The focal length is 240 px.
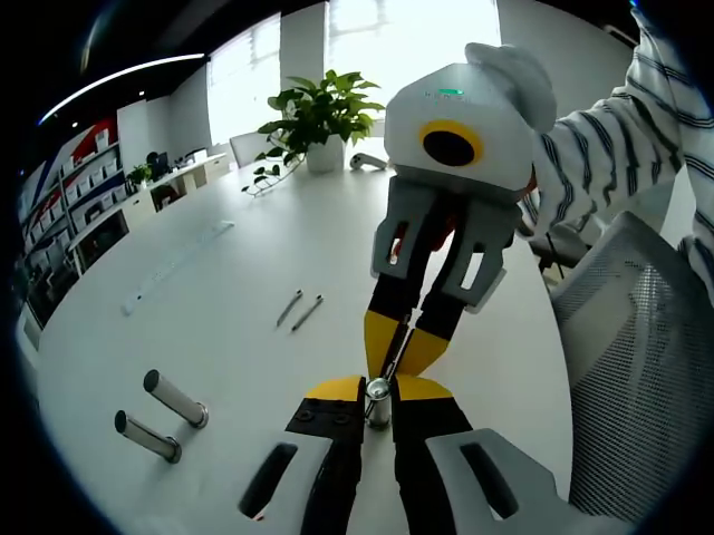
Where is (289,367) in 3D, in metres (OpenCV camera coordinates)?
(-0.074, 0.084, 0.187)

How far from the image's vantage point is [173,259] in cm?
33.5

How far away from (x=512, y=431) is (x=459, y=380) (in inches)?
2.67

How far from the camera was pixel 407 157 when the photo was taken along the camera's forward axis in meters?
0.11

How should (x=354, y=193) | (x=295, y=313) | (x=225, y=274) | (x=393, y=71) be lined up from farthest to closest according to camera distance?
(x=393, y=71), (x=354, y=193), (x=225, y=274), (x=295, y=313)

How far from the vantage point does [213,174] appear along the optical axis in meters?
2.29

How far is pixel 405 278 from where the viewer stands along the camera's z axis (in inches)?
5.13

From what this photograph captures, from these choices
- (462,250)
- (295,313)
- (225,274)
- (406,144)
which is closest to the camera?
(406,144)

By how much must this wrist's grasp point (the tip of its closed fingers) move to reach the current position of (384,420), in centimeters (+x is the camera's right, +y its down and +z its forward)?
(0.4, 4.4, 2.4)

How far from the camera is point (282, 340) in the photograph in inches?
8.29

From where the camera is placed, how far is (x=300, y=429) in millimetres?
62

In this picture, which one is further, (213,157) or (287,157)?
(213,157)

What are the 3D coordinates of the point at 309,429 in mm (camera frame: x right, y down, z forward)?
(-21, 51, 63)

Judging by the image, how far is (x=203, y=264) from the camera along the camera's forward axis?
0.32 m

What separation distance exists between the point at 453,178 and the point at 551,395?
8.02 inches

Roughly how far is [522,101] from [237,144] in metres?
1.63

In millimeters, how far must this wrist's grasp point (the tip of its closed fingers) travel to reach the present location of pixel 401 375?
12

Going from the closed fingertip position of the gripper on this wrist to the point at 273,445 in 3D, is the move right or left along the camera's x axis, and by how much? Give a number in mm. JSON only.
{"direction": "left", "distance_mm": 32}

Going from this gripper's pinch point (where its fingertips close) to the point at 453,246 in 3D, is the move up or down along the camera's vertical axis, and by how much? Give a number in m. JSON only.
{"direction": "up", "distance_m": 0.073}

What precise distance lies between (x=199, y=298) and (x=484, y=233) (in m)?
0.33

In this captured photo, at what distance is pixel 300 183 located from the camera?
2.072 ft

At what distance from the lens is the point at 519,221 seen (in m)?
0.11

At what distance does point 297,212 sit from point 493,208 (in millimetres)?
413

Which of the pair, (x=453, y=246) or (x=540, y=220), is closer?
(x=453, y=246)

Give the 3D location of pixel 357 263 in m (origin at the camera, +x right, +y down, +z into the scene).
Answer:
(-0.021, -0.011, 0.308)

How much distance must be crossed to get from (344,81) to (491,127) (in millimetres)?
719

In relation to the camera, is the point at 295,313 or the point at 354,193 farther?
the point at 354,193
